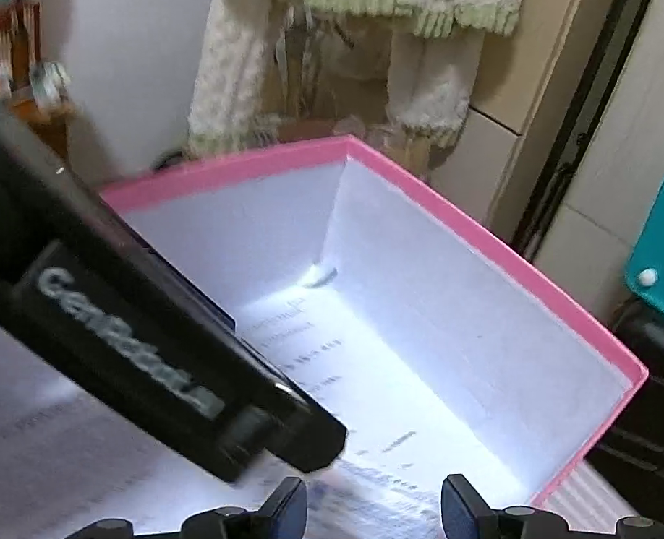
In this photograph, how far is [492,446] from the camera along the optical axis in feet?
0.920

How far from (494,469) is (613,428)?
23.75 inches

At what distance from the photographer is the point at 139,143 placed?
4.766 ft

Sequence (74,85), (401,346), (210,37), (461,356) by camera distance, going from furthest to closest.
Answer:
(74,85)
(210,37)
(401,346)
(461,356)

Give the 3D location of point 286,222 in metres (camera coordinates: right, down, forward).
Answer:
(-0.027, -0.028, 0.320)

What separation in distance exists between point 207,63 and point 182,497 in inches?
30.95

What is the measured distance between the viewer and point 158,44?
1.307m

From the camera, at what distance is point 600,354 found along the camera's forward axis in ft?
0.701

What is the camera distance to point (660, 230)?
65.5 cm

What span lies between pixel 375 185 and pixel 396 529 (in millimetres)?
185

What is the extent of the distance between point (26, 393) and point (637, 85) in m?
0.930

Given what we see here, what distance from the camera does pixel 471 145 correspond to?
119.2cm

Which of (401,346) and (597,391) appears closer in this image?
(597,391)

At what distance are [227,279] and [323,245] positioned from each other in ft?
0.237

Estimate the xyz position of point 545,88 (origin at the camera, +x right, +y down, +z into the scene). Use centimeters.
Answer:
(42.5, -39.1, 100.9)

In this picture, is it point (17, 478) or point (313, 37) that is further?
point (313, 37)

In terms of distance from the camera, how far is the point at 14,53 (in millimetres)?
878

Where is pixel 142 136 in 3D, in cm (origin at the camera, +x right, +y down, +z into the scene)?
(-54.0, -39.4, 144.8)

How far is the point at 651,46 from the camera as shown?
727 mm

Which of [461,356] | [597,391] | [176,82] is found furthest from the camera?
[176,82]

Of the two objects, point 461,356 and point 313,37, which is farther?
point 313,37

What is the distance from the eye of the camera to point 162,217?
0.841 feet

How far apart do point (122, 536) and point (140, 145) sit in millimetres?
1534
